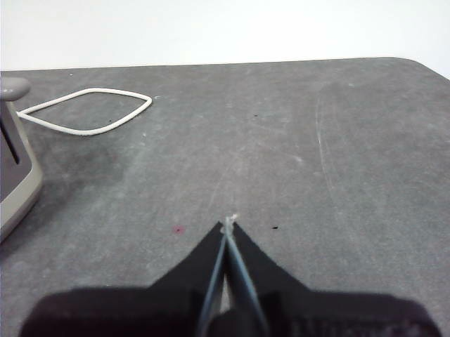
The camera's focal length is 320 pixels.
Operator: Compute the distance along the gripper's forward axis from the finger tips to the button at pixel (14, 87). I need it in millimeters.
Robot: about 132 millimeters
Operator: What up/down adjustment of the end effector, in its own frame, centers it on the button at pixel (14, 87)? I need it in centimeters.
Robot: 4.2 centimeters up
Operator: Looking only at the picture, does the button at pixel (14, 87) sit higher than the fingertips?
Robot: yes
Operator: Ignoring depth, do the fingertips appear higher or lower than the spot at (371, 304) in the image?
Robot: higher
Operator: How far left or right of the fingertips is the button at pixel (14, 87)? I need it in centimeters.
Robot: 16.4 centimeters left
